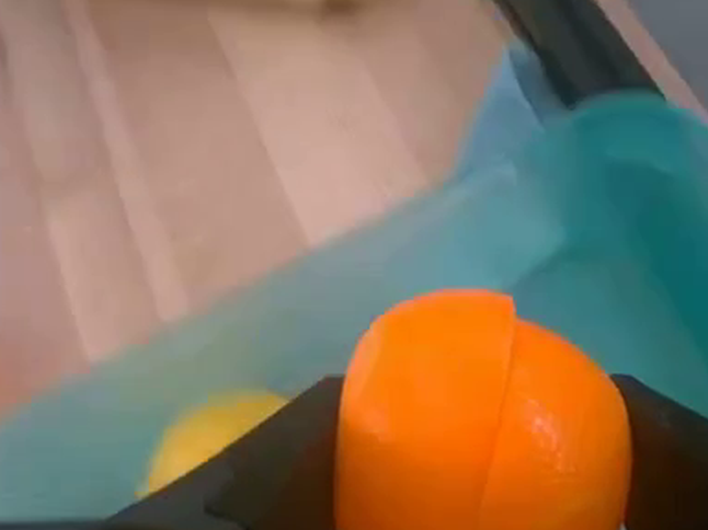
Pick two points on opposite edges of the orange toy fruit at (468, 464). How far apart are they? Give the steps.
Actual size ≈ 4.3 cm
Endpoints: (335, 464), (629, 464)
Size in the image = 629 - 335 = 294 px
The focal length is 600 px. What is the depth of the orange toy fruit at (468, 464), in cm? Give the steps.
Depth = focal length * actual size / size in the image = 600 * 4.3 / 294 = 8.8 cm
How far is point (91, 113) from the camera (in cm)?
24.5
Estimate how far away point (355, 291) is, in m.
0.205
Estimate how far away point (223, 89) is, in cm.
23.4
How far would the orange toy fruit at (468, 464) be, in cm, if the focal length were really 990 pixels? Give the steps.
Depth = focal length * actual size / size in the image = 990 * 4.3 / 294 = 14.5 cm
